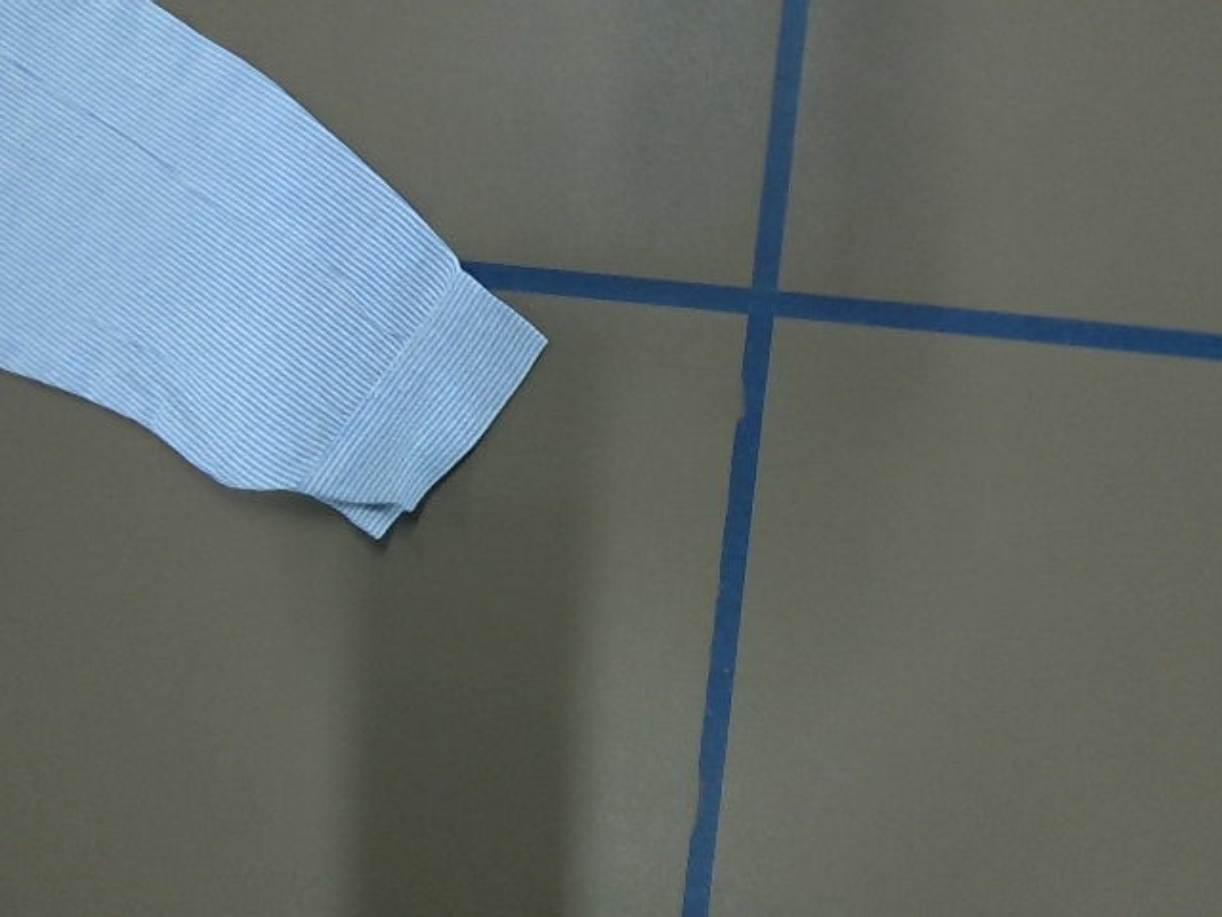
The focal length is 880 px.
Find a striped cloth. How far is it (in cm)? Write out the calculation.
Location: (214, 276)
Endpoints: (117, 411), (308, 117)
Apparent size = √((308 − 117)² + (411 − 117)²) = 351 px
Actual size ≈ 14.0 cm
Depth = focal length × actual size / apparent size = 880 × 14.0 / 351 = 35.1 cm
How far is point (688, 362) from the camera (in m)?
0.34
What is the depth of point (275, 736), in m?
0.35
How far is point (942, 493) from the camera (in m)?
0.34
